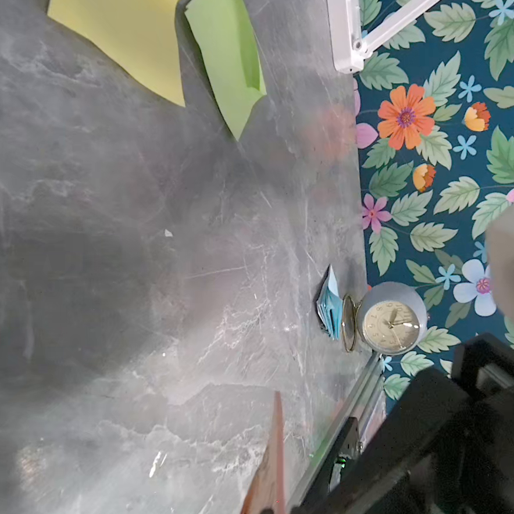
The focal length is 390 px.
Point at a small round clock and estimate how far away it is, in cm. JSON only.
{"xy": [387, 319], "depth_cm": 49.5}
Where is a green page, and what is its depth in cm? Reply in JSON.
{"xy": [217, 16], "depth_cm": 24.9}
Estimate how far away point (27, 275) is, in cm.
14.1
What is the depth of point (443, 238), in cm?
63.5
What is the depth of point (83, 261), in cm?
16.2
